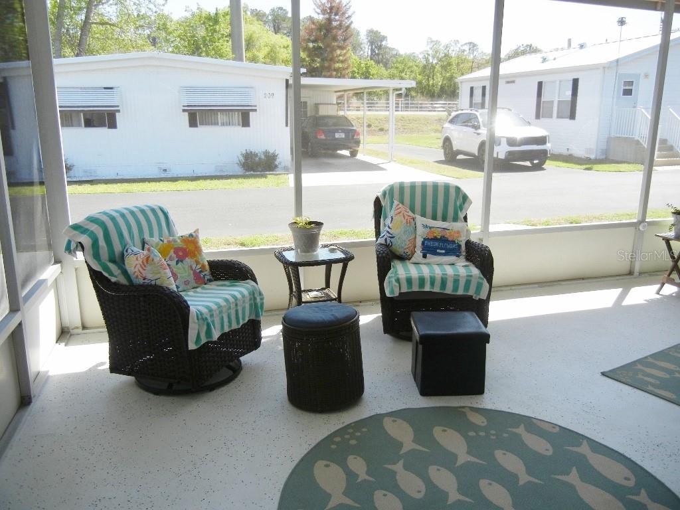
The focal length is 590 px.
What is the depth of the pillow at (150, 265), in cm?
329.4
